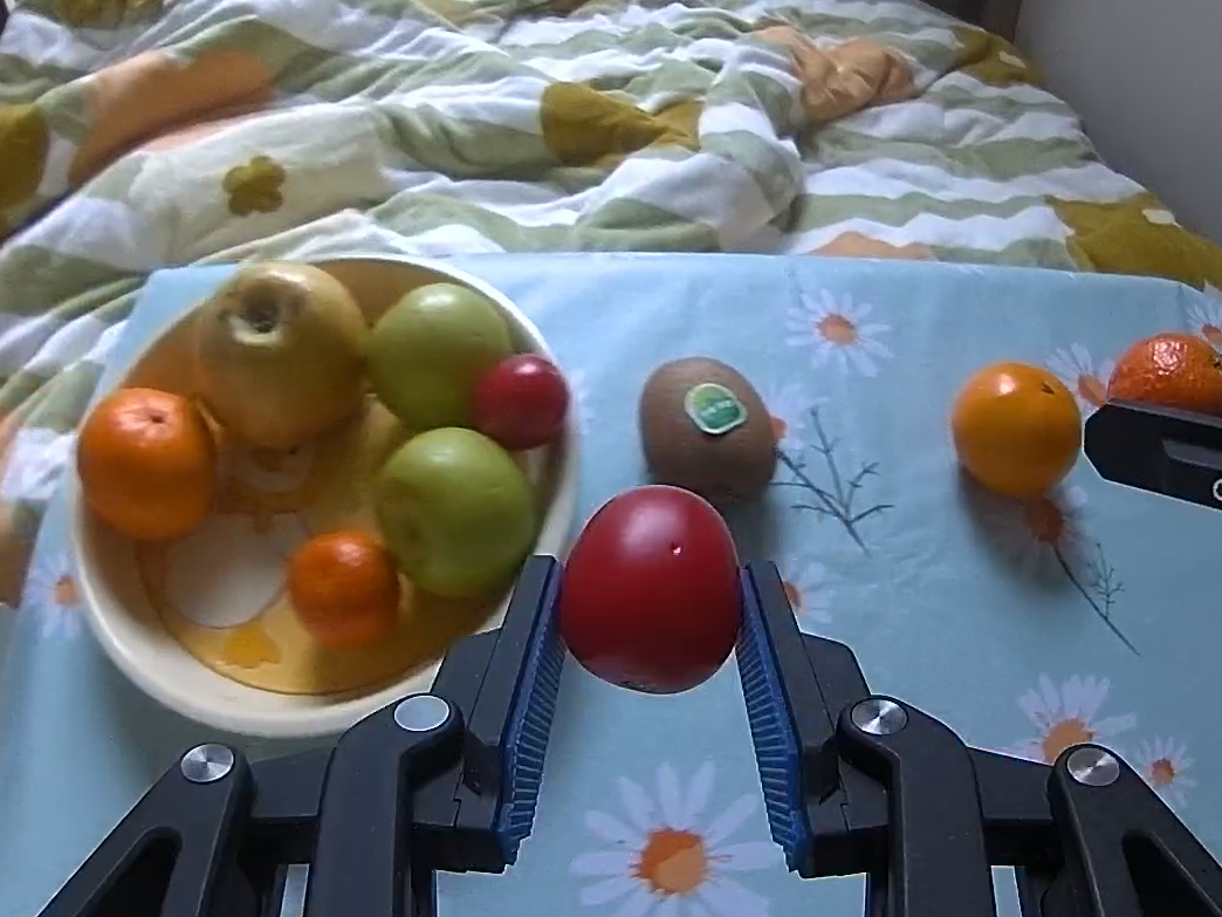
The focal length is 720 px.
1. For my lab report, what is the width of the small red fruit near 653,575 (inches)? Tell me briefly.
I'd put it at 1.1 inches.
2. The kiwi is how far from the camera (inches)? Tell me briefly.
Roughly 9.8 inches from the viewpoint.
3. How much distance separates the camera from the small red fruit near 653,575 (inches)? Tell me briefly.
Roughly 4.2 inches from the viewpoint.
